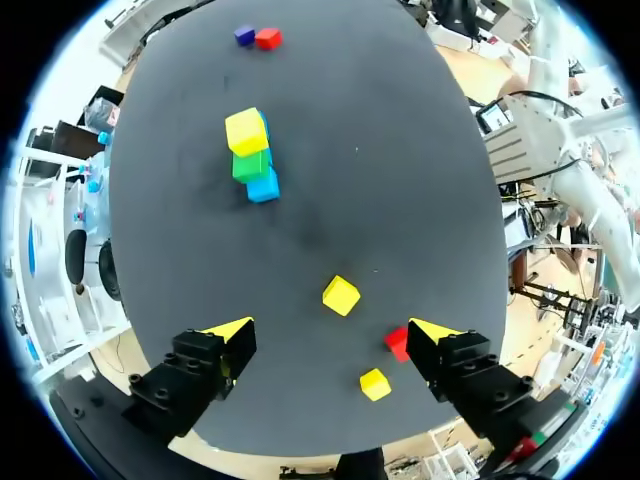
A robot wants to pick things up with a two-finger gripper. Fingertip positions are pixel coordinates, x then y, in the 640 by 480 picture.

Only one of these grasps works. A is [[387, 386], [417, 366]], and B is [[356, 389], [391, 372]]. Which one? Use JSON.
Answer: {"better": "B", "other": "finger_hits_object"}

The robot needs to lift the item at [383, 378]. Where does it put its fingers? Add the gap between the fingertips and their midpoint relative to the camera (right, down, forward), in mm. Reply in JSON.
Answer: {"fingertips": [[358, 389], [390, 371]], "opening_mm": 54, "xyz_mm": [64, 197, 251]}

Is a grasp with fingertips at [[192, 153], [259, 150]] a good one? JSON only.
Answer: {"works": false, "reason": "finger_hits_object"}

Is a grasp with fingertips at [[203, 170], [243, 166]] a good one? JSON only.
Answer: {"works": false, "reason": "finger_hits_object"}

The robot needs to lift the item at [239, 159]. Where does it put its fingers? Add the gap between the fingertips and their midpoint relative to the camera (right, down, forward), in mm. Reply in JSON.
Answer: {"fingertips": [[228, 159], [280, 154]], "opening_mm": 54, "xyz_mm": [-73, -83, 179]}

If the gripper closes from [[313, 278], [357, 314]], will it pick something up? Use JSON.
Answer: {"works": true}

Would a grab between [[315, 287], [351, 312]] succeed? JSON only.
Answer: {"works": true}

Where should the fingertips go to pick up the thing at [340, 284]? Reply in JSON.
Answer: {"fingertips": [[321, 279], [357, 304]]}

